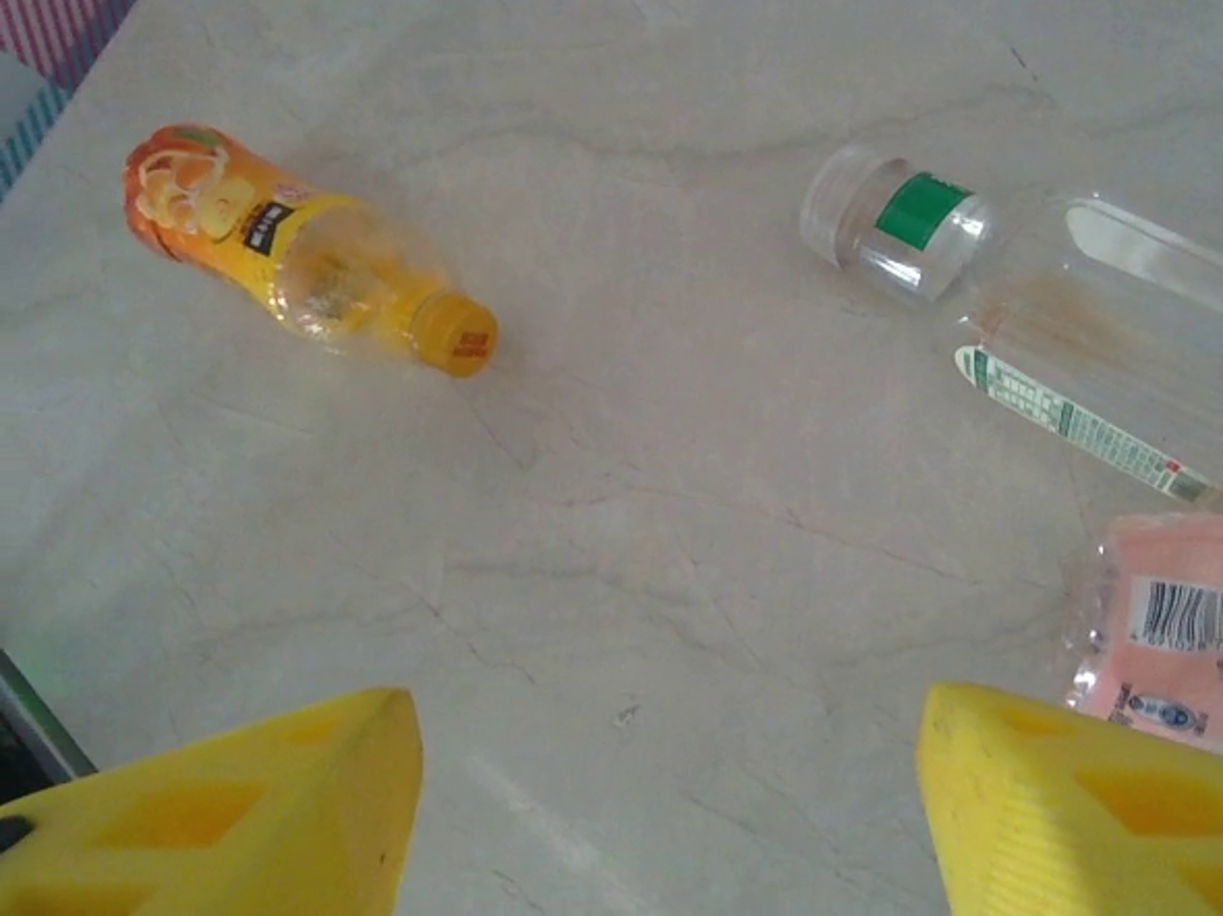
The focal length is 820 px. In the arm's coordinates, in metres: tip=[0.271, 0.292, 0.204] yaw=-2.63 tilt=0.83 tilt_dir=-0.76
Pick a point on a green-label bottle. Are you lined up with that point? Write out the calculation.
Green-label bottle: at (902, 224)
Spot straight below the gripper: (845, 704)
Error right in the picture ~ 0.035 m
Error up in the picture ~ 0.142 m
Picture right, in the arm's axes = (cos(yaw), sin(yaw)) = (cos(-2.63), sin(-2.63)) = (-0.872, -0.490)
Picture up, in the arm's axes = (-sin(yaw), cos(yaw)) = (0.490, -0.872)
Move = error right * picture right + error up * picture up = 0.035 * (-0.872, -0.490) + 0.142 * (0.490, -0.872) = (0.039, -0.141) m
Goal = tip + move = (0.271, 0.292) + (0.039, -0.141) = (0.310, 0.151) m
Distance to move = sqrt(0.039**2 + (-0.141)**2) = 0.146 m
Lined up (within 0.02 m)? 0.146 >= 0.02, so no
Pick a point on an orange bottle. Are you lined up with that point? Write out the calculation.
Orange bottle: at (311, 253)
Spot straight below the gripper: (845, 704)
Error right in the picture ~ -0.187 m
Error up in the picture ~ 0.171 m
Picture right, in the arm's axes = (cos(yaw), sin(yaw)) = (cos(-2.63), sin(-2.63)) = (-0.872, -0.490)
Picture up, in the arm's axes = (-sin(yaw), cos(yaw)) = (0.490, -0.872)
Move = error right * picture right + error up * picture up = -0.187 * (-0.872, -0.490) + 0.171 * (0.490, -0.872) = (0.247, -0.057) m
Goal = tip + move = (0.271, 0.292) + (0.247, -0.057) = (0.518, 0.235) m
Distance to move = sqrt(0.247**2 + (-0.057)**2) = 0.253 m
Lined up (within 0.02 m)? 0.253 >= 0.02, so no
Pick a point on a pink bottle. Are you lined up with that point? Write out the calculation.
Pink bottle: at (1213, 628)
Spot straight below the gripper: (845, 704)
Error right in the picture ~ 0.092 m
Error up in the picture ~ 0.016 m
Picture right, in the arm's axes = (cos(yaw), sin(yaw)) = (cos(-2.63), sin(-2.63)) = (-0.872, -0.490)
Picture up, in the arm's axes = (-sin(yaw), cos(yaw)) = (0.490, -0.872)
Move = error right * picture right + error up * picture up = 0.092 * (-0.872, -0.490) + 0.016 * (0.490, -0.872) = (-0.072, -0.059) m
Goal = tip + move = (0.271, 0.292) + (-0.072, -0.059) = (0.199, 0.233) m
Distance to move = sqrt((-0.072)**2 + (-0.059)**2) = 0.093 m
Lined up (within 0.02 m)? 0.093 >= 0.02, so no
